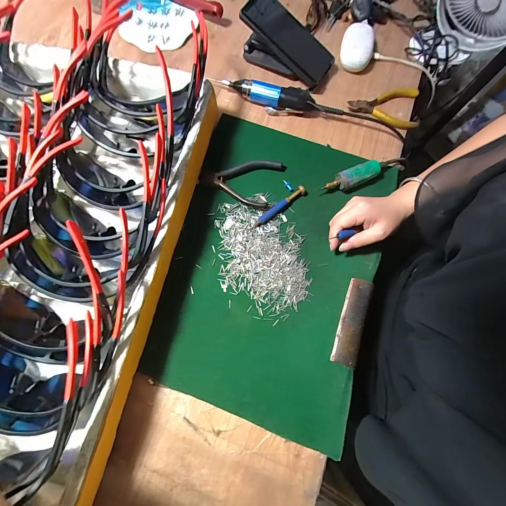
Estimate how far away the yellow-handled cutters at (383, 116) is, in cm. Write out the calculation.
Edges: (347, 101), (419, 123)
Actual span across the line of sight ≈ 13.2 cm
Span in the image = √((419 − 347)² + (123 − 101)²) = 75 px
Focal length ≈ 260 px
Distance = focal length × actual span / span in the image = 260 × 13.2 / 75 = 45.8 cm
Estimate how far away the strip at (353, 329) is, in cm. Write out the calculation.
Edges: (363, 279), (341, 365)
Actual span across the line of sight ≈ 12.1 cm
Span in the image = √((363 − 341)² + (365 − 279)²) = 89 px
Distance = focal length × actual span / span in the image = 260 × 12.1 / 89 = 35.3 cm
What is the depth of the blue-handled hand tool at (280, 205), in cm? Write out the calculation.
Edges: (253, 228), (305, 188)
Actual span across the line of sight ≈ 9.9 cm
Span in the image = √((305 − 253)² + (228 − 188)²) = 66 px
Distance = focal length × actual span / span in the image = 260 × 9.9 / 66 = 39.0 cm
